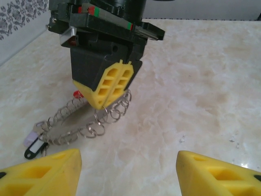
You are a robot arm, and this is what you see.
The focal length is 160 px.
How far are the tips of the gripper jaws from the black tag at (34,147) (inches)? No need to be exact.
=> It measures 9 inches.
